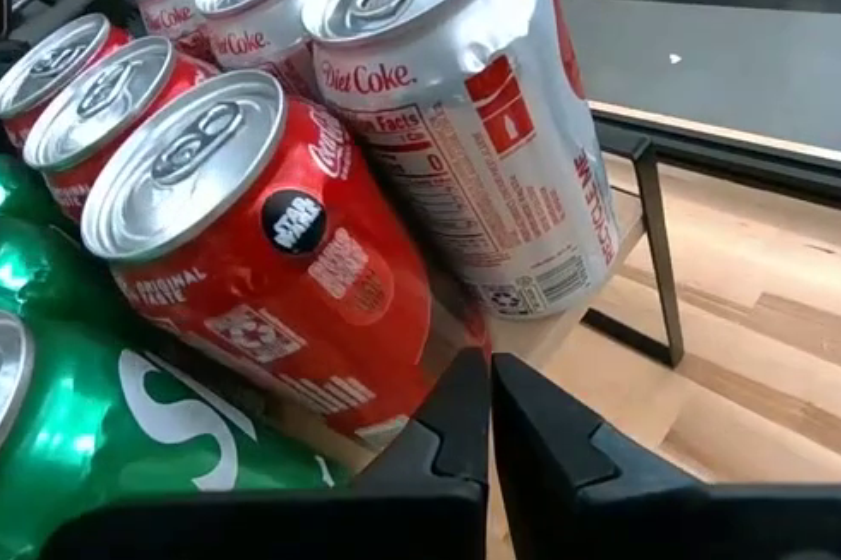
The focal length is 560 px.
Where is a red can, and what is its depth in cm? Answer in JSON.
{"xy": [268, 261], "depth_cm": 11.2}
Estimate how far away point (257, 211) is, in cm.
10.9
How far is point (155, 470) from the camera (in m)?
0.12
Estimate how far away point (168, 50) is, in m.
0.16
